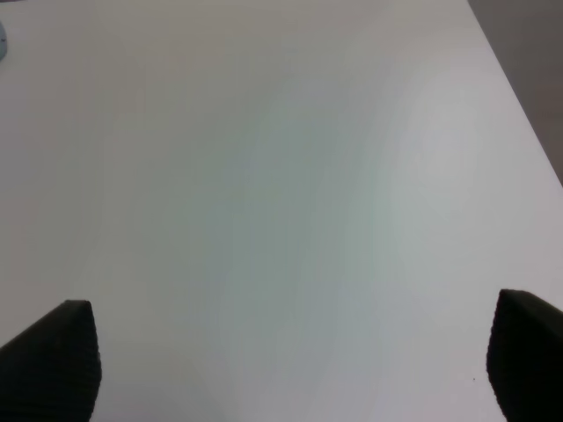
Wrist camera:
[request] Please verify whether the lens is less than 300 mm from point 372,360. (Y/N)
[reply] N.
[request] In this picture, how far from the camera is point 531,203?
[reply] About 442 mm.
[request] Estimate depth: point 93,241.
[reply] About 412 mm.
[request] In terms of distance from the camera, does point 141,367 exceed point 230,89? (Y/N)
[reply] N.
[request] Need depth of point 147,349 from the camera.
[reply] About 364 mm.
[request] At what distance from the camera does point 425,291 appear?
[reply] About 396 mm.
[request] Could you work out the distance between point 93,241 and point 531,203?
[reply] About 355 mm.
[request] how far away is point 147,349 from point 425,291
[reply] About 204 mm.
